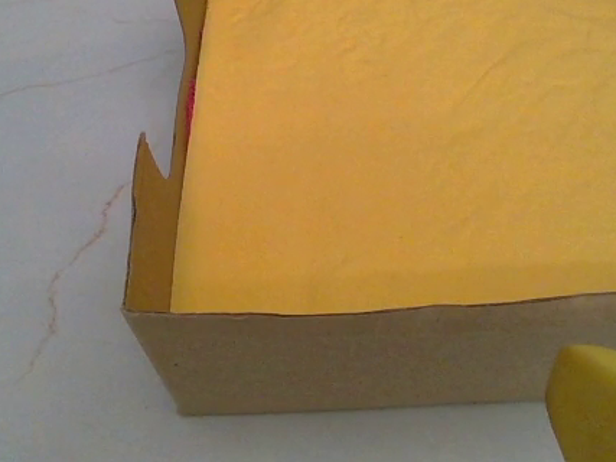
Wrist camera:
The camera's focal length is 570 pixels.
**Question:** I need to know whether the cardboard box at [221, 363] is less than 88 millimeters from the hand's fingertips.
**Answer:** Yep.

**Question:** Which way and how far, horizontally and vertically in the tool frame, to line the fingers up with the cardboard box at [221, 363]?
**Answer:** Left by 9 millimeters / down by 24 millimeters.

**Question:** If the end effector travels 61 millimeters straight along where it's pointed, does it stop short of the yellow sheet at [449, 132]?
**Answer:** Yep.

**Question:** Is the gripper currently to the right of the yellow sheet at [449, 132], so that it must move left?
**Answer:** Nope.

